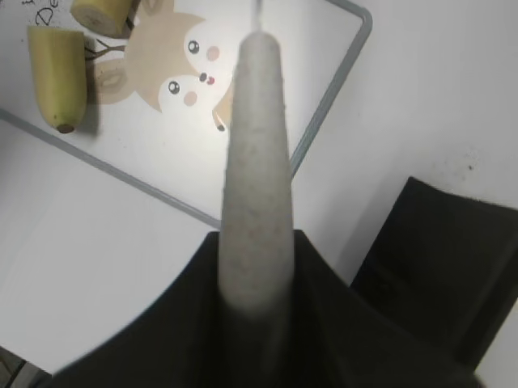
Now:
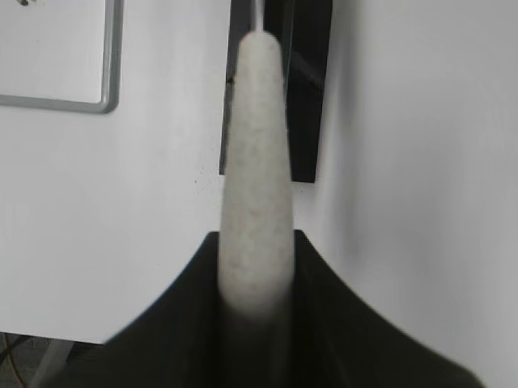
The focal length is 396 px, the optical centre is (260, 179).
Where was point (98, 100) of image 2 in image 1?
hidden
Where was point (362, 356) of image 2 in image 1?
on the gripper
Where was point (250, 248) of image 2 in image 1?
moved
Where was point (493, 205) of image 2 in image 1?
out of view
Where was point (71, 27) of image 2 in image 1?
hidden
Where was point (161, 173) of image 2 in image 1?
hidden
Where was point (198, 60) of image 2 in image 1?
[346, 231]
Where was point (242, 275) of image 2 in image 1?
moved
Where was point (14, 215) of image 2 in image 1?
[133, 297]
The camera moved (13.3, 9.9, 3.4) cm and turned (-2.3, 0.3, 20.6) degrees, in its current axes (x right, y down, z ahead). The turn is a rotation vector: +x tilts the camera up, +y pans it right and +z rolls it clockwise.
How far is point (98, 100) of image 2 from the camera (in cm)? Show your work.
Same point in image 1: hidden, so can't triangulate
Depth ~ 32.3 cm
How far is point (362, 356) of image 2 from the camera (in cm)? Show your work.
Same point in image 1: it moves with the camera, so can't triangulate
Depth ~ 6.2 cm
